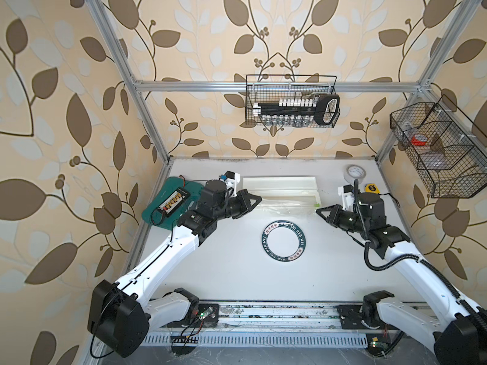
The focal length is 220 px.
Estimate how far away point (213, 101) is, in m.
1.003
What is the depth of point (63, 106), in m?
0.642
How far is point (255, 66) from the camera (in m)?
0.884
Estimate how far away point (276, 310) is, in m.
0.770
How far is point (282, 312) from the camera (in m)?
0.764
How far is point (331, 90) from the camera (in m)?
0.925
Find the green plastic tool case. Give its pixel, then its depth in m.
(152, 215), 0.937 m
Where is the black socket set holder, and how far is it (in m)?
(323, 110), 0.858 m
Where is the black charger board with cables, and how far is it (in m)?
(169, 205), 0.962 m
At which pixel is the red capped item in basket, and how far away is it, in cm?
(417, 139), 82.1 cm
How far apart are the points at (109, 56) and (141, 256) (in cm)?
77.1
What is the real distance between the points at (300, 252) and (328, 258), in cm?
11.0
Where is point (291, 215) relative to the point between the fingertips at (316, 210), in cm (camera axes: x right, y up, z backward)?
-8.8, -2.3, -2.1
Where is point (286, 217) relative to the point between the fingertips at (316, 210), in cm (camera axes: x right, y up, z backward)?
-10.4, -2.6, -1.5
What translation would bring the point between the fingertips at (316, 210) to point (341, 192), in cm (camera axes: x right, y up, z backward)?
7.0, 6.5, 5.4
